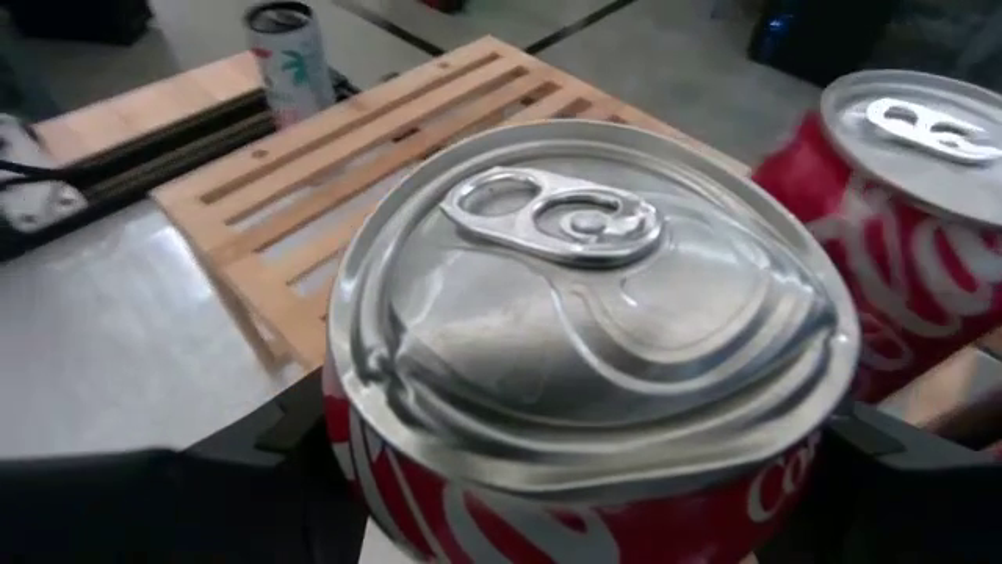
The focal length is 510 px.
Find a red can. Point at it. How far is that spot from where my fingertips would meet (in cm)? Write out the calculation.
Where the fingertips would meet: at (548, 368), depth ≈ 10.9 cm
Red can: at (587, 345), depth ≈ 6.5 cm
Forward = object depth - fingertip depth = 6.5 - 10.9 = -4.4 cm
Right of the fingertips ≈ 0.1 cm
Down from the fingertips ≈ -1.0 cm
Straight-line distance = sqrt(forward^2 + right^2 + down^2) = sqrt((-4.4)^2 + 0.1^2 + (-1.0)^2) = 4.5 cm
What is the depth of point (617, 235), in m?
0.07
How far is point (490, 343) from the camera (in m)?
0.07
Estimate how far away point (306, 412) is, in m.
0.07
